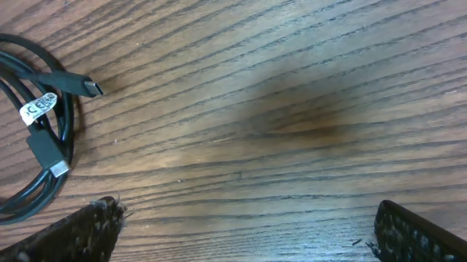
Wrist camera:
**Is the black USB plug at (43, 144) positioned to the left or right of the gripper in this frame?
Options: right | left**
left

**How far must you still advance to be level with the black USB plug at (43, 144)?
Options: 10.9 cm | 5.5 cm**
5.5 cm

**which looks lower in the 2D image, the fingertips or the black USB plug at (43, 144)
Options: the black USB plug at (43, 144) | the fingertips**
the fingertips

